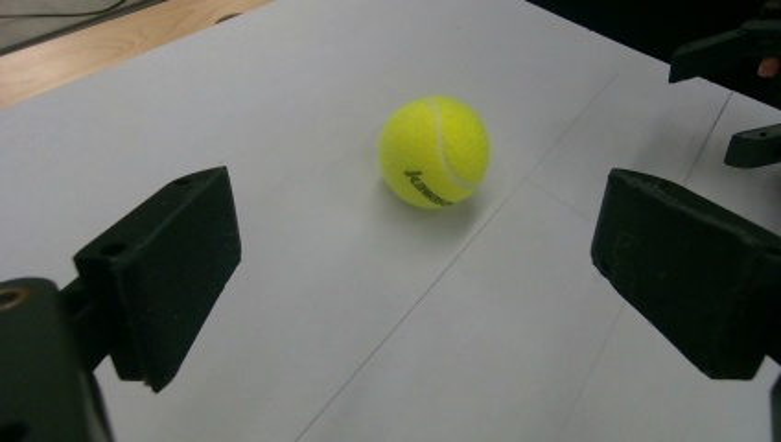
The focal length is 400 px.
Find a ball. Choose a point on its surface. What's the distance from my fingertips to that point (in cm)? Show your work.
Where the fingertips would meet: at (408, 203), depth ≈ 10.8 cm
Ball: at (435, 144), depth ≈ 21.3 cm
Ahead = object depth - fingertip depth = 21.3 - 10.8 = 10.5 cm
Right of the fingertips ≈ 1.9 cm
Down from the fingertips ≈ -3.6 cm
Total distance = √(ahead² + right² + down²) = √(10.5² + 1.9² + (-3.6)²) = 11.3 cm
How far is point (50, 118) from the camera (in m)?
0.269
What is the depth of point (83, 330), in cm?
6.0
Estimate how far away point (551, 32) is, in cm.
41.7
